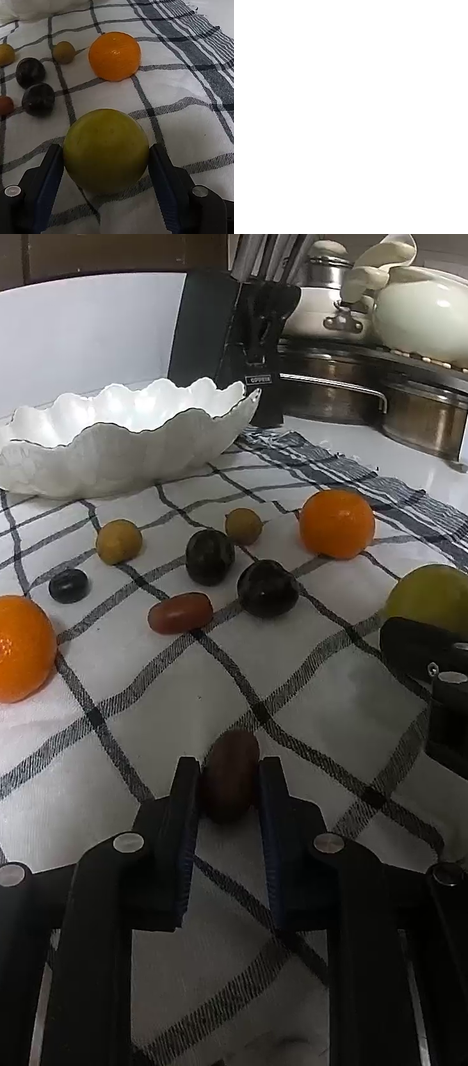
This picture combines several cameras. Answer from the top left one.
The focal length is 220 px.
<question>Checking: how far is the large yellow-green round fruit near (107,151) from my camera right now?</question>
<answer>10.0 cm</answer>
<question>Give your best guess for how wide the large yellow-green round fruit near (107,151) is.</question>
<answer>4.4 cm</answer>
